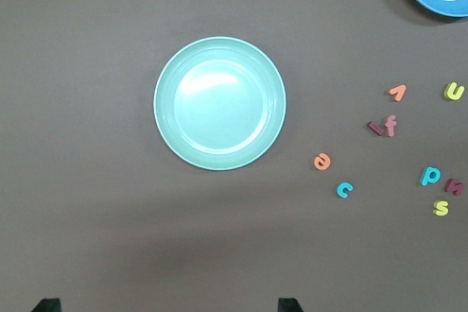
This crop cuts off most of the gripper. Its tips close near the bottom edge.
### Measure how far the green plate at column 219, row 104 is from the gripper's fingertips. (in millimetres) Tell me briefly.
It's 434 millimeters.

